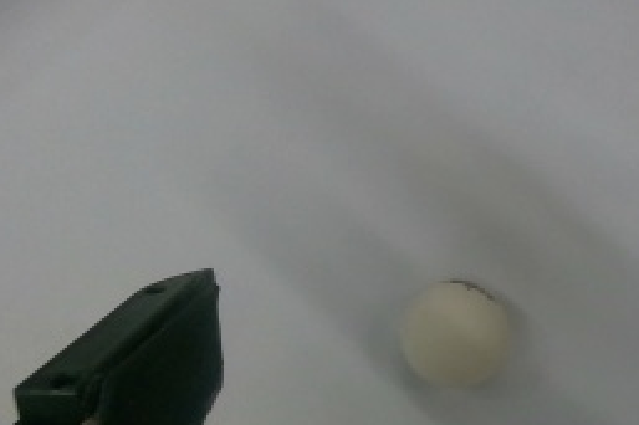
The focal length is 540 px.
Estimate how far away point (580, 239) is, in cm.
23.1
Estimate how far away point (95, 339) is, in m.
0.069
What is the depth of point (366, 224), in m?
0.234
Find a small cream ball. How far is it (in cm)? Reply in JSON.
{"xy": [456, 336], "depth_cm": 18.6}
